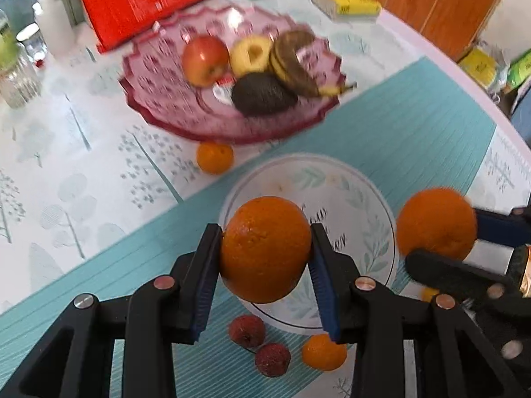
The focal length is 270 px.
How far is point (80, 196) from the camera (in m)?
0.269
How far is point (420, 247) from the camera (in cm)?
10.8
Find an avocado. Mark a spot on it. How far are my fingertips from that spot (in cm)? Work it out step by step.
Where the fingertips would meet: pixel (259, 234), depth ~ 13.1 cm
Avocado: pixel (257, 93), depth ~ 30.6 cm
Ahead = object depth - fingertip depth = 30.6 - 13.1 = 17.5 cm
Right of the fingertips ~ -0.2 cm
Down from the fingertips ~ -11.4 cm
Straight-line distance = sqrt(ahead**2 + right**2 + down**2) = sqrt(17.5**2 + (-0.2)**2 + (-11.4)**2) = 20.9 cm
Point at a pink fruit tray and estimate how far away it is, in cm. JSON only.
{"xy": [158, 91], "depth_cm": 32.0}
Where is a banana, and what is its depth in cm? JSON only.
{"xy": [284, 65], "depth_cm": 28.4}
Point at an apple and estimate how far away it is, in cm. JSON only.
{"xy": [206, 55], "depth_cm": 32.4}
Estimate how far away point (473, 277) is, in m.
0.080
